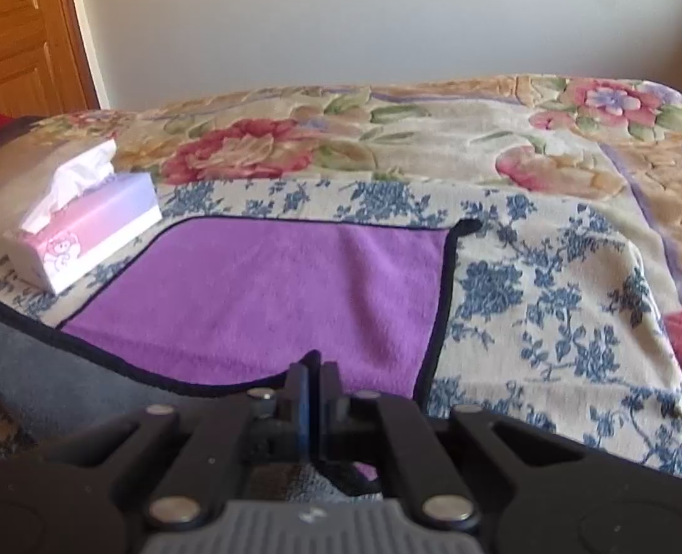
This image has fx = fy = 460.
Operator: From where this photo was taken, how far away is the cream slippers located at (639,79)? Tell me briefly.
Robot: No cream slippers in view, so I can't say.
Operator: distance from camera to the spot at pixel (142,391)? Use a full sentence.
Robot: From the look of it, the spot at pixel (142,391) is 6.3 inches from the camera.
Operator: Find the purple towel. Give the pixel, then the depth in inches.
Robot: (273,292), 12.3 inches
